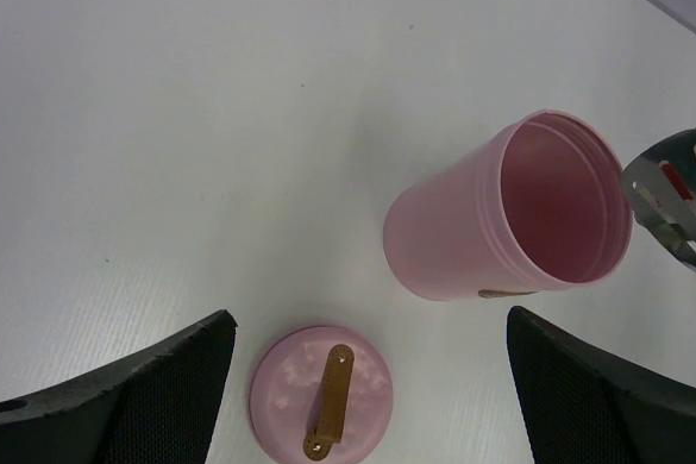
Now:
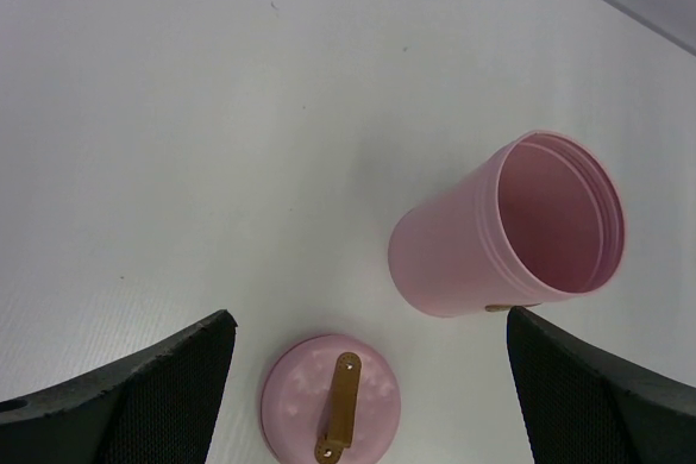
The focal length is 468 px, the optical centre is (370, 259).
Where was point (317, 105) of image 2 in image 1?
[316, 83]
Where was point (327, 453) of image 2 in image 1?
[316, 448]
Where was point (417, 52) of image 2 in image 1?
[422, 31]
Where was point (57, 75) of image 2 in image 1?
[38, 42]
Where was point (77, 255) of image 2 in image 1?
[60, 236]
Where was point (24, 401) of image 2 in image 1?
on the gripper
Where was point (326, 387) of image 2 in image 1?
[317, 379]
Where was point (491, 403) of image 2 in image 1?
[485, 398]
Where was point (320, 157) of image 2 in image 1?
[318, 139]
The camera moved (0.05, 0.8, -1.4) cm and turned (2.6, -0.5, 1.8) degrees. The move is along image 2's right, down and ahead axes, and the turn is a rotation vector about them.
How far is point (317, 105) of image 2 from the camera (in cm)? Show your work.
In image 1: (316, 83)
Lens distortion: small
Corrected for the turn = (316, 83) rotated by (-2.6, 0.5, -1.8) degrees = (316, 109)
Shift in y = 109 - 105 = 4 px, too small to triangulate
Depth ~ 41.4 cm
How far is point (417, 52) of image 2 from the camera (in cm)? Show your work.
In image 1: (422, 31)
Lens distortion: small
Corrected for the turn = (422, 31) rotated by (-2.6, 0.5, -1.8) degrees = (418, 55)
Shift in y = 55 - 52 = 3 px, too small to triangulate
Depth ~ 46.3 cm
